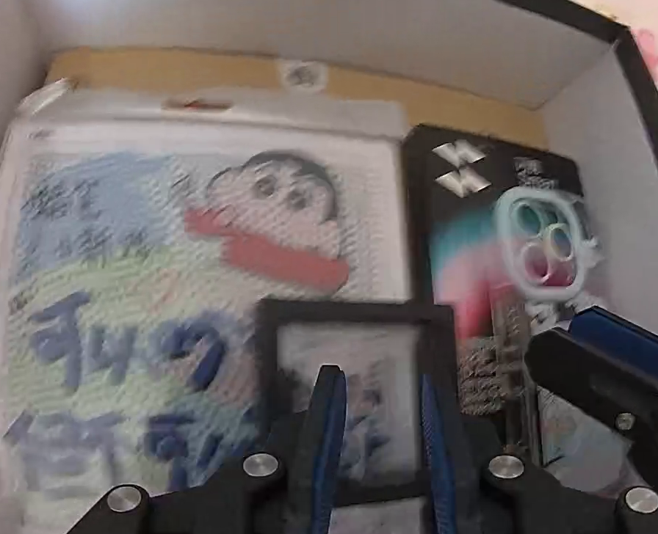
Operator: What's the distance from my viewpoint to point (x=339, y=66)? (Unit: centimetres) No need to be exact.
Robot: 21
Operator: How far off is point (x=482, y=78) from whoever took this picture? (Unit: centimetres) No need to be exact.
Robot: 21
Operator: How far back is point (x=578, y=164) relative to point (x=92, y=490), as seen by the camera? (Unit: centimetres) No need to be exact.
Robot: 7
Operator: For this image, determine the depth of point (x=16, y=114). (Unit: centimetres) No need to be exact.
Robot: 16
